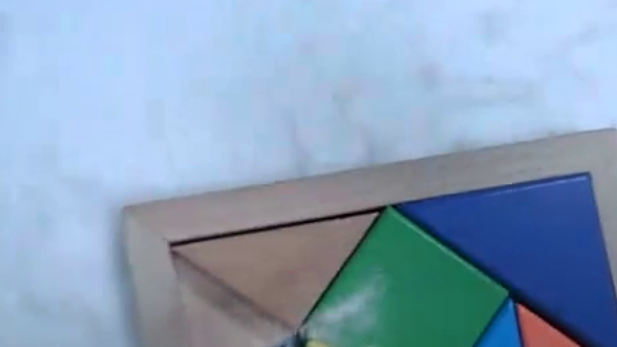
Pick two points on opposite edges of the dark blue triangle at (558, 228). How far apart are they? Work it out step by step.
True size ≈ 2.9 cm
Edge pixels: (510, 292), (592, 185)
Size in pixels = √((592 − 510)² + (292 − 185)²) = 135 px
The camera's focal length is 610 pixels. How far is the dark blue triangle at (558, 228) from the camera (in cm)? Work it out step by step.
Depth = focal length × true size / size in pixels = 610 × 2.9 / 135 = 13.1 cm
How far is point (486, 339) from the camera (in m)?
0.128
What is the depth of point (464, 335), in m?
0.129
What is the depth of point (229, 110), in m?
0.138
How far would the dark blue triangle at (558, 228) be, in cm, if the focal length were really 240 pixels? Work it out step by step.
Depth = focal length × true size / size in pixels = 240 × 2.9 / 135 = 5.2 cm
